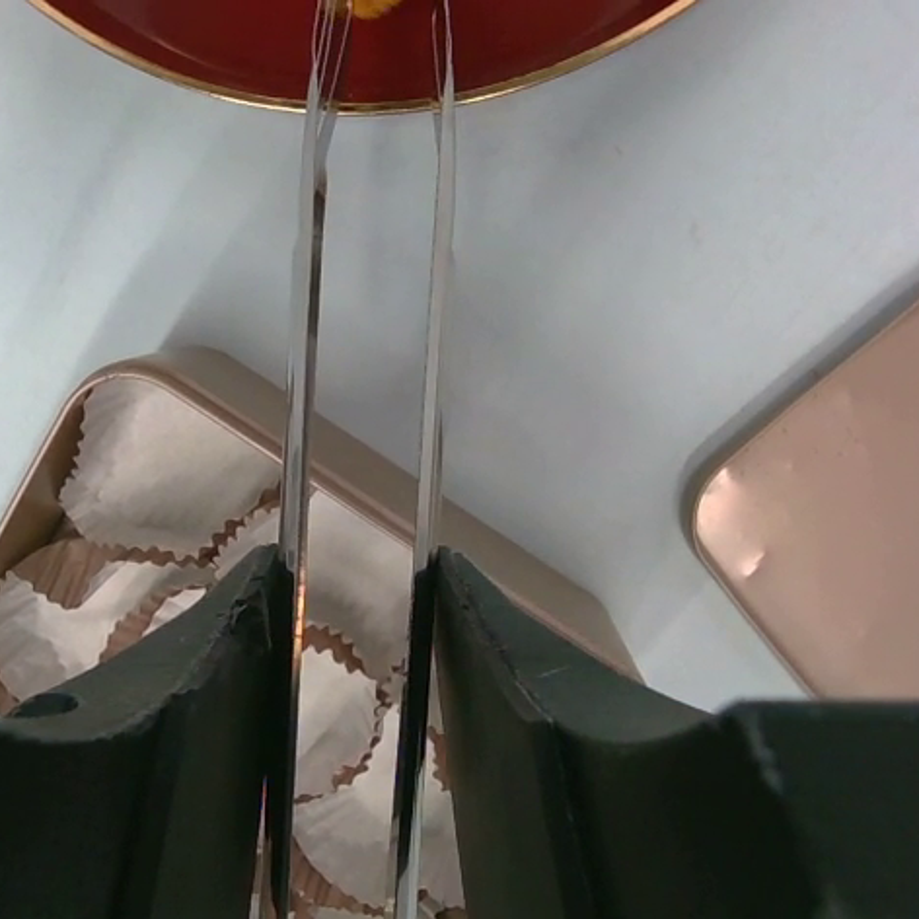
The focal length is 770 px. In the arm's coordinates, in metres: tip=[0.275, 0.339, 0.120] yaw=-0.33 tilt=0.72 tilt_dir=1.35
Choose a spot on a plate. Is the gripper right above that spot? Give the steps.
Plate: at (232, 49)
Spot straight below the gripper: (377, 504)
Gap right in the picture ≈ -0.044 m
Gap up in the picture ≈ 0.125 m
Picture right, in the arm's axes = (cos(yaw), sin(yaw)) = (cos(-0.33), sin(-0.33)) = (0.946, -0.324)
Picture up, in the arm's axes = (-sin(yaw), cos(yaw)) = (0.324, 0.946)
Move = gap right × picture right + gap up × picture up = -0.044 × (0.946, -0.324) + 0.125 × (0.324, 0.946) = (-0.001, 0.133) m
Goal = tip + move = (0.275, 0.339) + (-0.001, 0.133) = (0.274, 0.472) m
Length of the move = √((-0.001)² + 0.133²) = 0.133 m
Lined up (within 0.02 m)? 0.133 ≥ 0.02, so no
